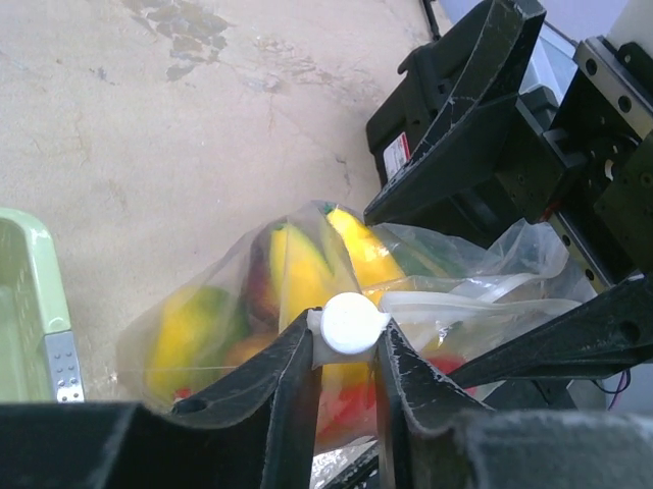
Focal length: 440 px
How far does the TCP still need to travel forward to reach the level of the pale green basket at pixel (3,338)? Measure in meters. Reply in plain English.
0.047 m along the approach axis.
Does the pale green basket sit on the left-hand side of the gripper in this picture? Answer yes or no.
Yes.
